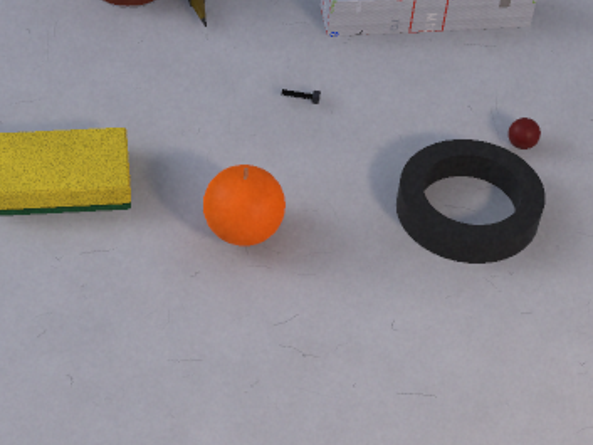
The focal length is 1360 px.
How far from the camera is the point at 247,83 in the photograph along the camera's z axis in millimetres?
1172

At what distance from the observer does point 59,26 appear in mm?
1209

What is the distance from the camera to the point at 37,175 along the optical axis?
104.4cm

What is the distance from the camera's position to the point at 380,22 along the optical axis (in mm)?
1217

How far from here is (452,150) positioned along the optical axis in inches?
43.12

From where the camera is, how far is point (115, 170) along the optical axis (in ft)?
3.45

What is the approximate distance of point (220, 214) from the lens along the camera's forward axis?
39.62 inches

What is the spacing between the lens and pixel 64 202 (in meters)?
1.04

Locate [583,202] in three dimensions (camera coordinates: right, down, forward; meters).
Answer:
(0.227, -0.016, 1.099)

